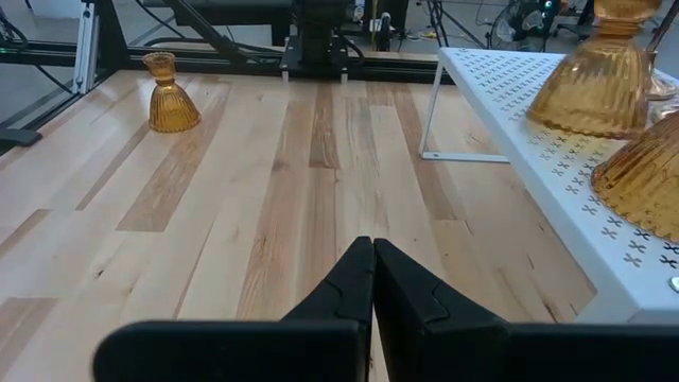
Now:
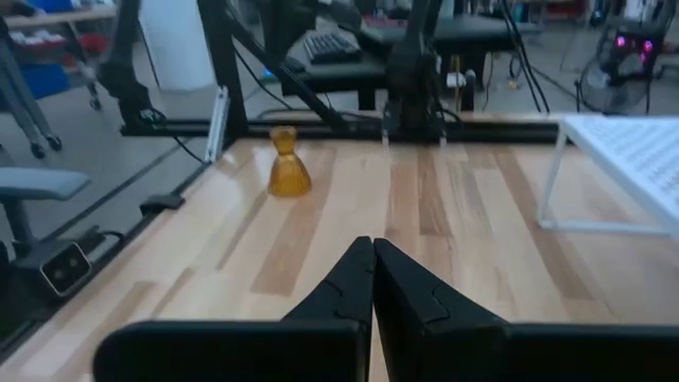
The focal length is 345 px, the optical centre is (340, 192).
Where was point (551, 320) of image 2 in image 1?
[418, 240]
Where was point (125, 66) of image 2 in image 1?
out of view
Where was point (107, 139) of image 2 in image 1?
out of view
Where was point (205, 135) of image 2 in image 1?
[73, 62]
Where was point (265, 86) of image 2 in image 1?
[152, 12]
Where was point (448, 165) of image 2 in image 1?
[346, 101]
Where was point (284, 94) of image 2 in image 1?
[179, 24]
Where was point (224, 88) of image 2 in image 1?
[90, 5]
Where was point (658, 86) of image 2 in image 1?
[552, 43]
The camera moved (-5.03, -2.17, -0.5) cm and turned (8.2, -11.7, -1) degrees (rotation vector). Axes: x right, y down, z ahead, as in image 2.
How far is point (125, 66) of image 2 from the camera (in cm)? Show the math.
Match in image 1: out of view, so can't triangulate
Depth by eye ≈ 70.1 cm
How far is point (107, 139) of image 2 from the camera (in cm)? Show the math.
Match in image 1: out of view, so can't triangulate
Depth by eye ≈ 285.9 cm
